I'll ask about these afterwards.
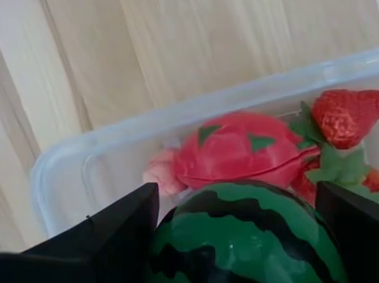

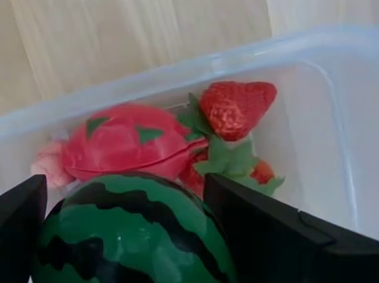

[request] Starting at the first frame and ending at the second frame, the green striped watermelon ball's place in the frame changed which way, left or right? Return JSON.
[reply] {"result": "left"}
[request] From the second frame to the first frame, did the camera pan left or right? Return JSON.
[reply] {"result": "left"}
